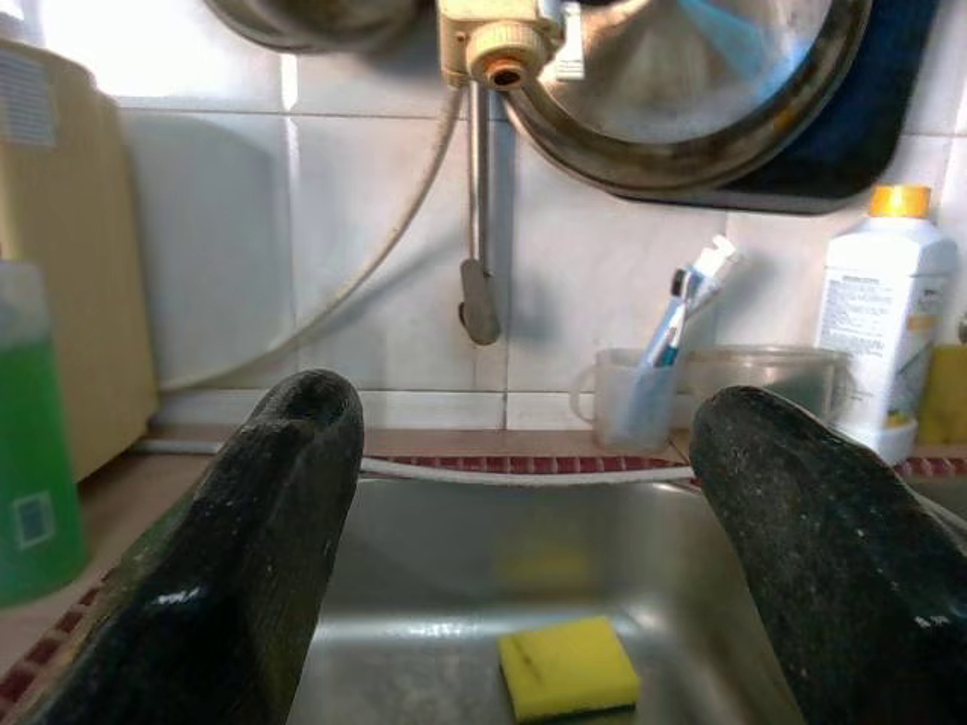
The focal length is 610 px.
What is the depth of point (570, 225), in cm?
52.3
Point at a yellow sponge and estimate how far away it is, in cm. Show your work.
Pixel: (567, 669)
Edge pixels: (505, 681), (627, 658)
Size in pixels = √((627 − 505)² + (681 − 658)²) = 124 px
Physical size ≈ 9.4 cm
Distance = focal length × physical size ÷ size in pixels = 610 × 9.4 ÷ 124 = 46.2 cm
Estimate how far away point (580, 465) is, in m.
0.498
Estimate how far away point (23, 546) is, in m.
0.301
